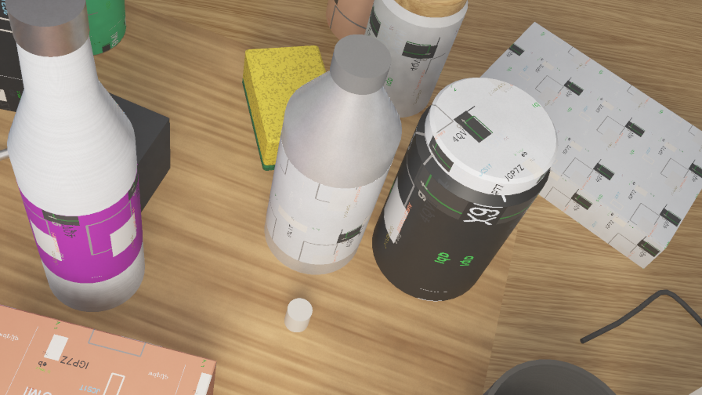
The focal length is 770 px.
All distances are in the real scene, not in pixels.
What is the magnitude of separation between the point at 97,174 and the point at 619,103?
42.8 centimetres

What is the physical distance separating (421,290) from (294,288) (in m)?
0.085

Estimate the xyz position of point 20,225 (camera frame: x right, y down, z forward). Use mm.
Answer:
(-215, 18, 501)

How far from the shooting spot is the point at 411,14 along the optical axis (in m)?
0.521

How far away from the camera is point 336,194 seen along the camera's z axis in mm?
439

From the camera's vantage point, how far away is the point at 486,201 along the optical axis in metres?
0.420

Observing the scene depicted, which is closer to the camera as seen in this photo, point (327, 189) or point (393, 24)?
point (327, 189)

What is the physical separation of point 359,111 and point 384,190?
17.1 centimetres

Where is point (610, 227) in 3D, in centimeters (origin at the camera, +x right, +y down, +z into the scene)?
(19.3, 2.2, 57.0)

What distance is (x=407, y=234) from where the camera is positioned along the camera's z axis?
1.559ft

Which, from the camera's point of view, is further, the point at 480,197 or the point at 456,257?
the point at 456,257

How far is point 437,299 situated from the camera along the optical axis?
51.9 cm

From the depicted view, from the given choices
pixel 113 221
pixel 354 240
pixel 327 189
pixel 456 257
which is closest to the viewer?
pixel 113 221

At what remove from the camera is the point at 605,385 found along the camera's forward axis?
0.426 metres

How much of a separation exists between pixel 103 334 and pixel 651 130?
1.445 feet

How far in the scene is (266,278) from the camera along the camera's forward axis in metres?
0.513

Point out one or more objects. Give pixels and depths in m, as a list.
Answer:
- book (607,146): 0.593 m
- jar (463,186): 0.420 m
- cap (298,315): 0.483 m
- bottle (74,160): 0.356 m

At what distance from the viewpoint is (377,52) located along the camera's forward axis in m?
0.396
